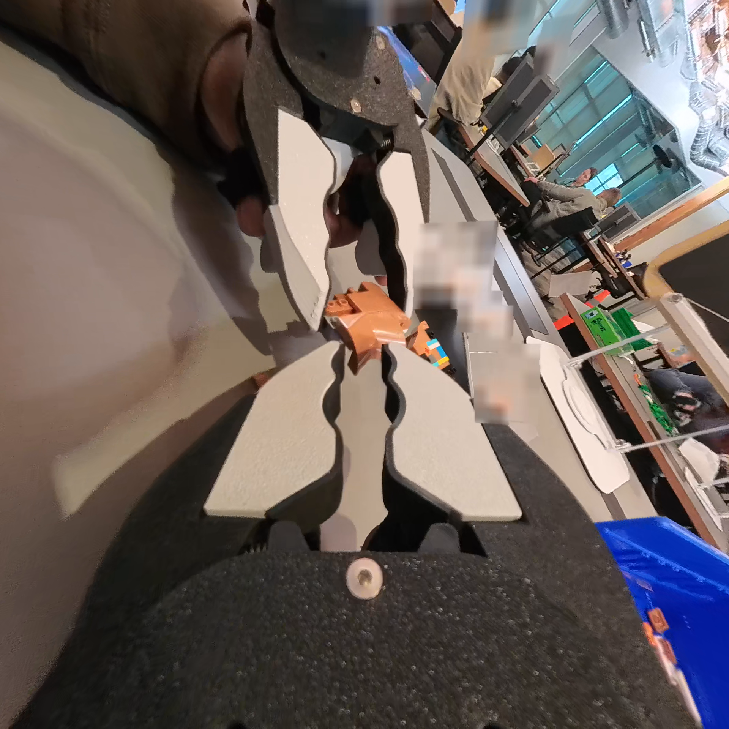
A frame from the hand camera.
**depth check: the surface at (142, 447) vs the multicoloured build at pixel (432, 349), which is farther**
multicoloured build at pixel (432, 349)

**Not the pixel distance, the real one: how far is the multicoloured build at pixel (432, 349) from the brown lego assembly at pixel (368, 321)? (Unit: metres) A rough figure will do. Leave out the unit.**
0.09

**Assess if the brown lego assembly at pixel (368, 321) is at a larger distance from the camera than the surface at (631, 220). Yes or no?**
no

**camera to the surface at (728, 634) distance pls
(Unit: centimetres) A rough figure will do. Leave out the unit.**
27

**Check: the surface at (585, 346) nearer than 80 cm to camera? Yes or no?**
no

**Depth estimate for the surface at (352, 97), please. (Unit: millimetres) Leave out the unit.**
144

